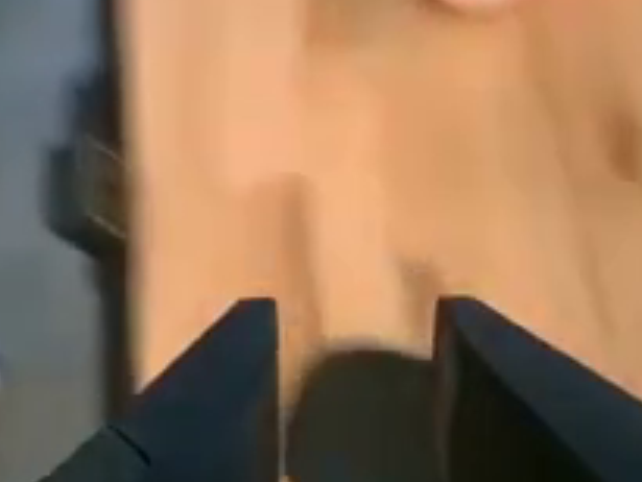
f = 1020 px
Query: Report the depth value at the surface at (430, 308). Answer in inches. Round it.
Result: Estimated at 19 in.
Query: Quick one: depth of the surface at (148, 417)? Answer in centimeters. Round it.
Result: It's roughly 8 cm from the lens.
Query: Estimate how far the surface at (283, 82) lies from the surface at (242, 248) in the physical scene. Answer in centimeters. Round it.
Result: They're about 9 cm apart.
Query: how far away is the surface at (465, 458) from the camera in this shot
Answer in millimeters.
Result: About 95 mm.
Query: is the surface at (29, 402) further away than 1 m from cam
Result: Yes
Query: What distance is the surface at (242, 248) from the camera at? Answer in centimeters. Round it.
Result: Roughly 52 cm from the viewpoint.
